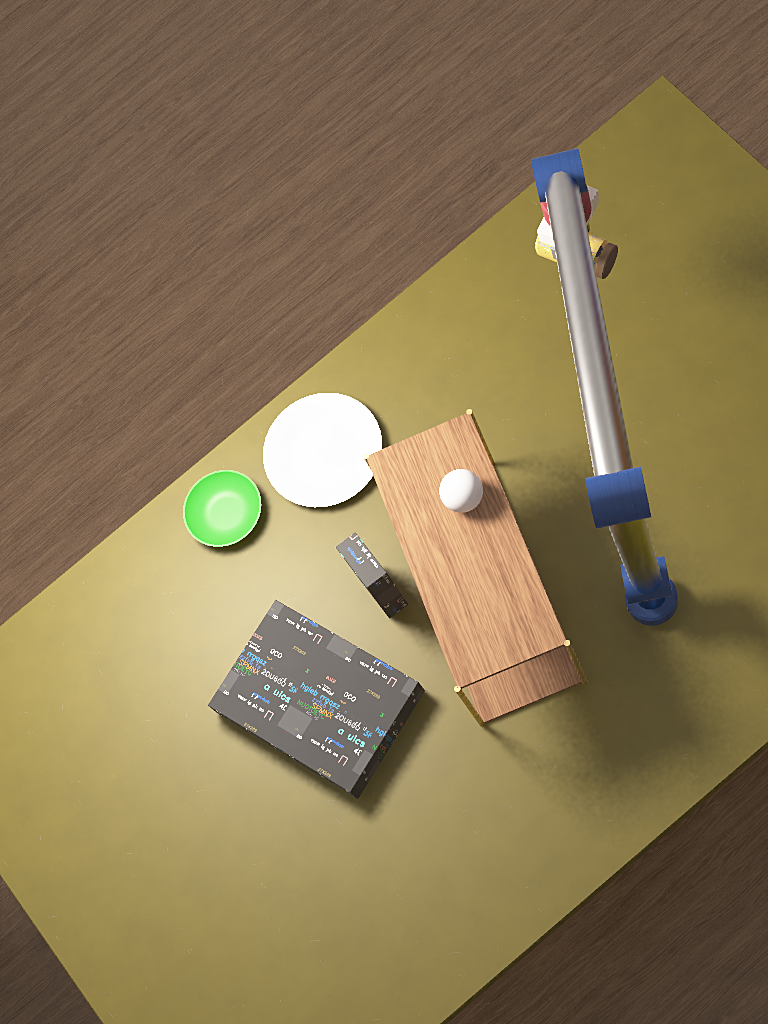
> Depth reading at the plate near (321, 449) in meters?
3.26 m
> How much farther into the scene does the point at (295, 220) lie than the bowl near (222, 508) in meters?
1.18 m
> From the camera, how far is the point at (179, 460) in meters?
4.30 m
